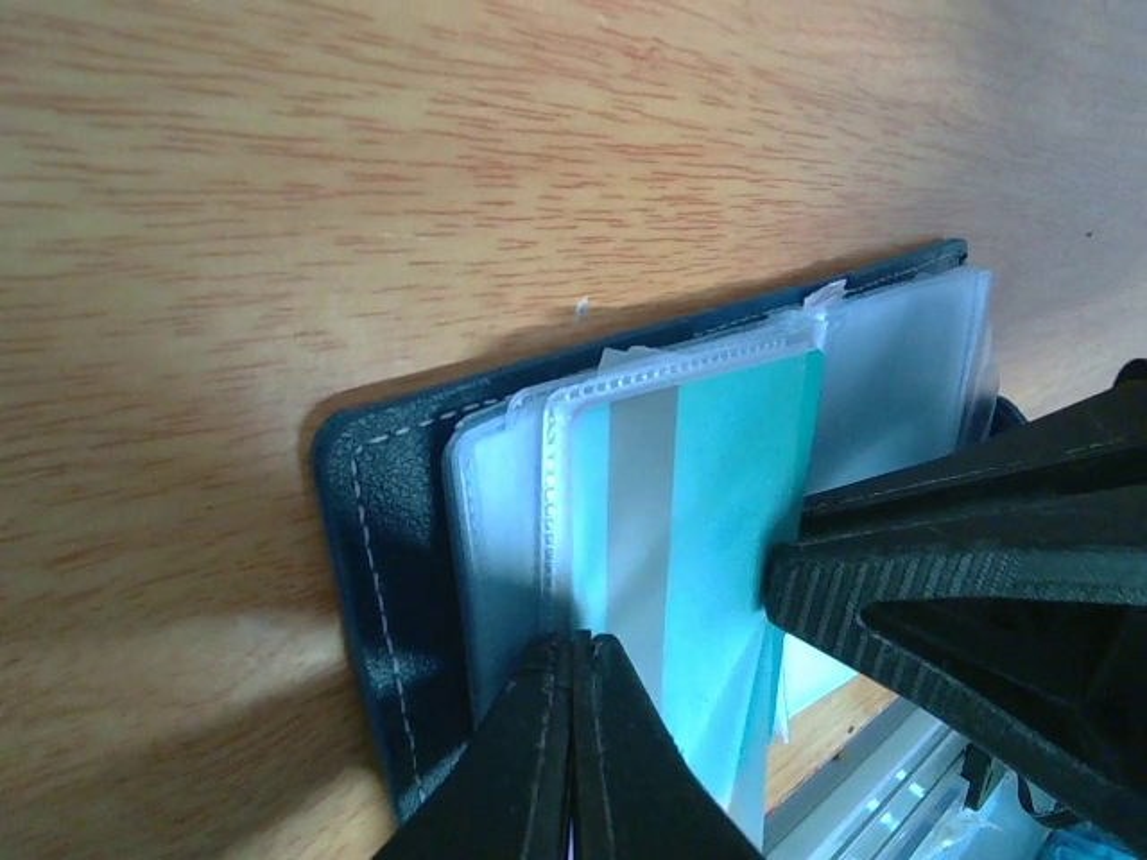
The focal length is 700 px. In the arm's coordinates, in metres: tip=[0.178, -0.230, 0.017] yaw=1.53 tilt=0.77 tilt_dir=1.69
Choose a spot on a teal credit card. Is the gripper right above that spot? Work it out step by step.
Teal credit card: at (687, 475)
Going straight down, the gripper lands at: (521, 636)
Error right in the image ≈ 0.023 m
Error up in the image ≈ 0.023 m
Image right, in the arm's axes = (cos(yaw), sin(yaw)) = (cos(1.53), sin(1.53)) = (0.041, 0.999)
Image up, in the arm's axes = (-sin(yaw), cos(yaw)) = (-0.999, 0.041)
Move = error right · image right + error up · image up = 0.023 · (0.041, 0.999) + 0.023 · (-0.999, 0.041) = (-0.022, 0.024) m
New position = tip + move = (0.178, -0.230) + (-0.022, 0.024) = (0.156, -0.206) m
Length of the move = √((-0.022)² + 0.024²) = 0.033 m
Lined up (within 0.02 m)? 0.033 ≥ 0.02, so no
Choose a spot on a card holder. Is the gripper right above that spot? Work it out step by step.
Card holder: at (377, 455)
Going straight down, the gripper lands at: (521, 636)
Error right in the image ≈ -0.021 m
Error up in the image ≈ 0.035 m
Image right, in the arm's axes = (cos(yaw), sin(yaw)) = (cos(1.53), sin(1.53)) = (0.041, 0.999)
Image up, in the arm's axes = (-sin(yaw), cos(yaw)) = (-0.999, 0.041)
Move = error right · image right + error up · image up = -0.021 · (0.041, 0.999) + 0.035 · (-0.999, 0.041) = (-0.036, -0.020) m
New position = tip + move = (0.178, -0.230) + (-0.036, -0.020) = (0.142, -0.250) m
Length of the move = √((-0.036)² + (-0.020)²) = 0.041 m
Lined up (within 0.02 m)? 0.041 ≥ 0.02, so no
